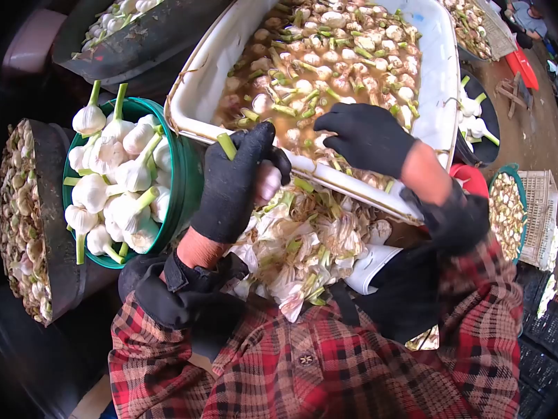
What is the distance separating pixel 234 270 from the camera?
24.3cm

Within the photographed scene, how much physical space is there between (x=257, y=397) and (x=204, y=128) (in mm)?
351

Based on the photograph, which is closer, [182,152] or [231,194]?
[231,194]

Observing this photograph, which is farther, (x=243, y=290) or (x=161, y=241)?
(x=243, y=290)

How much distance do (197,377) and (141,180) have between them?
0.268 m

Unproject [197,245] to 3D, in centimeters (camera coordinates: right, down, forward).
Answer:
(-7.6, 3.3, 18.8)

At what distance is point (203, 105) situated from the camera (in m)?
0.354

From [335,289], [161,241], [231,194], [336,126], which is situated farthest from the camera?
[335,289]

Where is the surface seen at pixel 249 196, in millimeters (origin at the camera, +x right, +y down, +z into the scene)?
(-26, -11, 187)

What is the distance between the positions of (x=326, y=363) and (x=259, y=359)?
78mm

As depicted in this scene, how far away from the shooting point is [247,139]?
0.178 m

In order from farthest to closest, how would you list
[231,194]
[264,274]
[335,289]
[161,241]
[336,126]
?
[335,289] → [264,274] → [161,241] → [336,126] → [231,194]

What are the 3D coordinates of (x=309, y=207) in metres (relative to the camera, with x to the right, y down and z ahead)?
(0.062, -0.004, 0.434)

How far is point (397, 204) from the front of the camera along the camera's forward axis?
12.10 inches

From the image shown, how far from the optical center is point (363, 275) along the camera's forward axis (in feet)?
1.435

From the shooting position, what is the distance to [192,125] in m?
0.284

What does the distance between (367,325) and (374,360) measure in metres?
0.196

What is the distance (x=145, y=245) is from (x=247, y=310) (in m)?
0.214

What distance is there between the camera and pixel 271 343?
234 millimetres

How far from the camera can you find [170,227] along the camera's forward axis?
297 millimetres

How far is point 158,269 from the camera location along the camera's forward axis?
0.213 metres

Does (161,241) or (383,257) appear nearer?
(161,241)

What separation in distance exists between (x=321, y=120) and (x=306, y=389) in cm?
29.1
